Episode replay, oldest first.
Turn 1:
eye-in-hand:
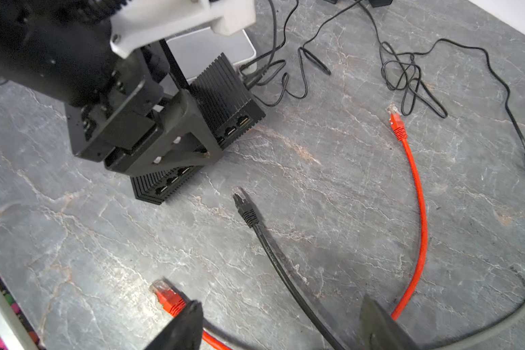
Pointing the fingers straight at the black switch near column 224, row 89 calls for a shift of 4.9 centimetres left and 6.5 centimetres up.
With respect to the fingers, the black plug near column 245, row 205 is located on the left.
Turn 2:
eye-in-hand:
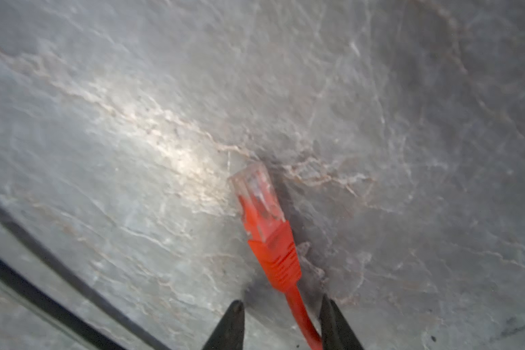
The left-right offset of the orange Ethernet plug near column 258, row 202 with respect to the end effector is 0.6 centimetres left.
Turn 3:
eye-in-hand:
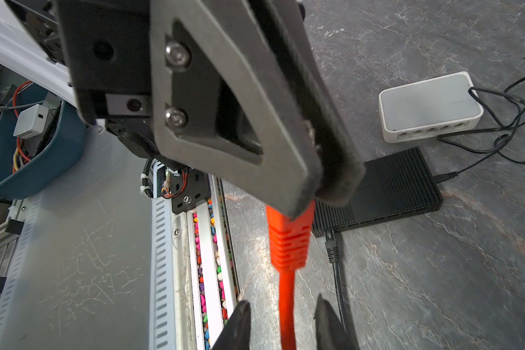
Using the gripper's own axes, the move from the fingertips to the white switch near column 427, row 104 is 18.5 centimetres right, 4.1 centimetres up and 23.2 centimetres forward.
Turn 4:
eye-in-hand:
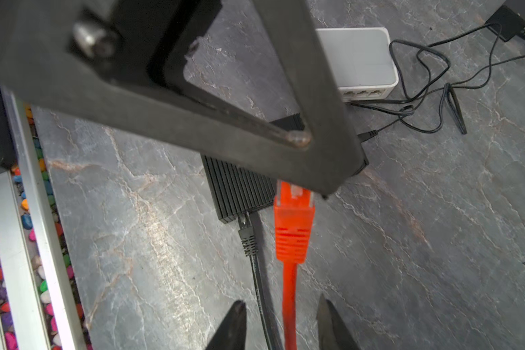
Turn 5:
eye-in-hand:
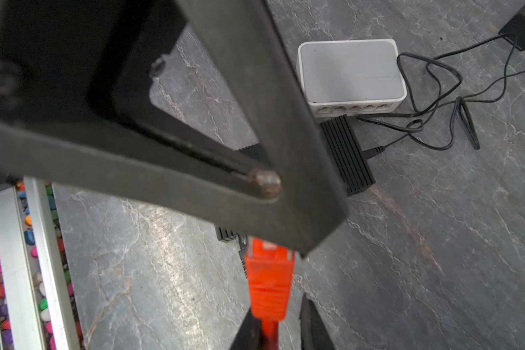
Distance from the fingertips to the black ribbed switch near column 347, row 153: 14.4 centimetres.
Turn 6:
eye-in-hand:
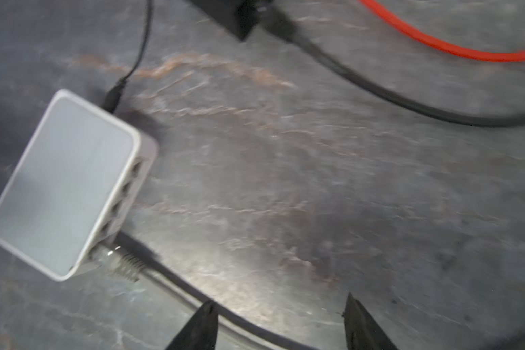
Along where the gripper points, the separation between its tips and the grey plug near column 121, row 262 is 5.6 centimetres.
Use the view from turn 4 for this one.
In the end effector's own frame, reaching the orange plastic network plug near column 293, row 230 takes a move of 0.5 centimetres right, 4.0 centimetres up and 0.0 centimetres back.
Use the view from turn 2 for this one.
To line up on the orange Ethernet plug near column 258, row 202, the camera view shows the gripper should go up.
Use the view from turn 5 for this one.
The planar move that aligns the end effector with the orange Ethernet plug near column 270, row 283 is 0.2 centimetres left and 3.7 centimetres up.
